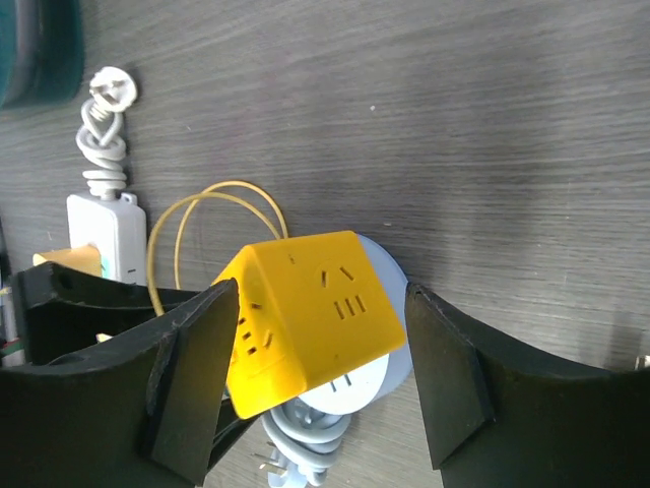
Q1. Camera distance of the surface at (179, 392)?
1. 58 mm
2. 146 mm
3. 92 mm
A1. 3

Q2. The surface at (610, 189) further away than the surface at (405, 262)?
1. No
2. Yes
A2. 1

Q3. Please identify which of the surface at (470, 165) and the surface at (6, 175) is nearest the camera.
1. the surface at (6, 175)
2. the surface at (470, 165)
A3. 2

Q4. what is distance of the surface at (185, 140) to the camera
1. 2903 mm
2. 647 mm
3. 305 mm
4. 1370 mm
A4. 3

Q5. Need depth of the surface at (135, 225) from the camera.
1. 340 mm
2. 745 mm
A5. 1

